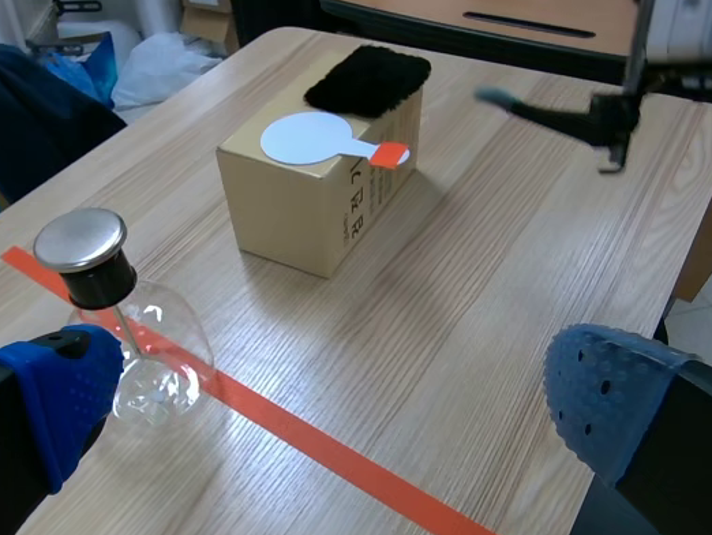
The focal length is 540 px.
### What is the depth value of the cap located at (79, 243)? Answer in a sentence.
The camera is separated from the cap located at (79, 243) by 11.0 inches.

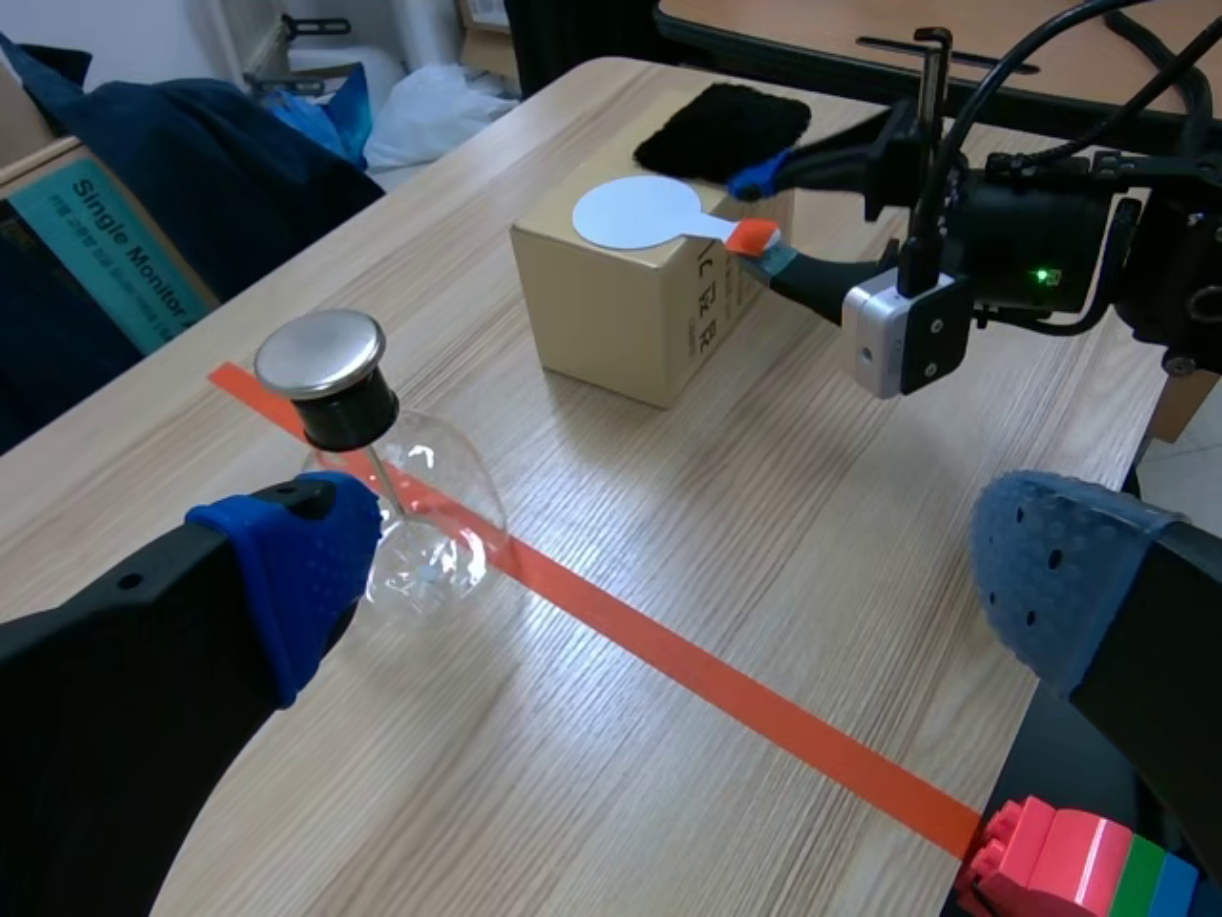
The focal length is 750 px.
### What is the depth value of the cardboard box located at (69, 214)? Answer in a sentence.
The camera is separated from the cardboard box located at (69, 214) by 21.4 inches.

